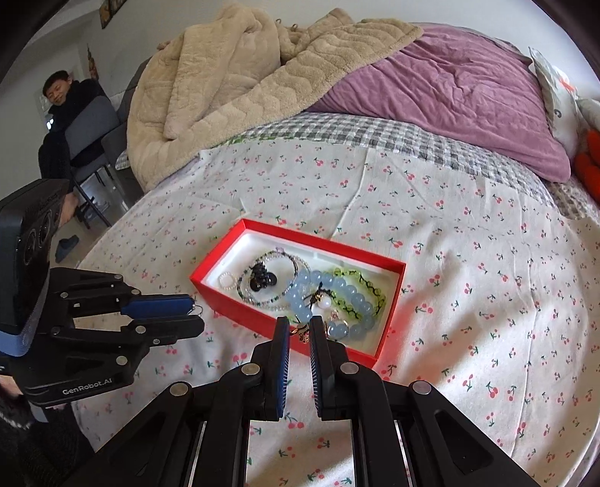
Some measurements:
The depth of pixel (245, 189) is 37 cm.
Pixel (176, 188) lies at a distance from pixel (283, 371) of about 53 cm.
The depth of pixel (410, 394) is 6 cm.
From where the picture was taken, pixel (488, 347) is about 15 cm away.
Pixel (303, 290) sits 20 cm from the camera.
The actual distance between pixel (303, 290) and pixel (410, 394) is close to 15 cm.
